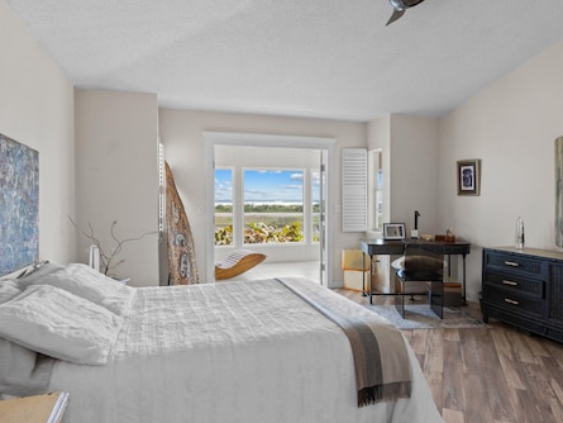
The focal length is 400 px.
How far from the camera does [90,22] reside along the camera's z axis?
2.74 metres

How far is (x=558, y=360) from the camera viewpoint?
122 inches

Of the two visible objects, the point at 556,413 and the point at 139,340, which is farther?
the point at 556,413

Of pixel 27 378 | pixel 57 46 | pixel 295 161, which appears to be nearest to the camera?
pixel 27 378

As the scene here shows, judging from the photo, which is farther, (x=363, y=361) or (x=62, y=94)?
(x=62, y=94)

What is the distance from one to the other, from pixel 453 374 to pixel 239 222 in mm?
5582

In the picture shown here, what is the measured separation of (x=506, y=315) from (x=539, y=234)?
2.97 feet

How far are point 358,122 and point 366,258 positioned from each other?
1927 millimetres

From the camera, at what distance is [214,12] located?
9.39 feet

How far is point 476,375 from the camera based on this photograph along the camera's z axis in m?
2.84

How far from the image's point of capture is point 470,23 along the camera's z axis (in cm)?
333

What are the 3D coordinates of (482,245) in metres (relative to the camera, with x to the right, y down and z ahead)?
(2.37, 0.39, 4.66)

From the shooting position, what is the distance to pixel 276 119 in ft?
17.2

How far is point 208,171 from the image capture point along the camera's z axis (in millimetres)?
4948

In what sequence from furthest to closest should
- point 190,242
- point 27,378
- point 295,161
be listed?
point 295,161
point 190,242
point 27,378

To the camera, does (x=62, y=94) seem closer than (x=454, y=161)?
Yes

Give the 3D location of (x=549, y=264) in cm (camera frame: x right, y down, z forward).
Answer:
(229, 45, 337)

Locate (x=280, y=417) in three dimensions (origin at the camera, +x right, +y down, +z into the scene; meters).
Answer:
(0.00, 0.91, 1.77)

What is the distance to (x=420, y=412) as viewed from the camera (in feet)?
6.38

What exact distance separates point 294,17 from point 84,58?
1759 millimetres

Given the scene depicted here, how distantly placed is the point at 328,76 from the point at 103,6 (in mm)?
2171

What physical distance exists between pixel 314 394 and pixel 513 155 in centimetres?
370

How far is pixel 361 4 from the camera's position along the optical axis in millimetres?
2971
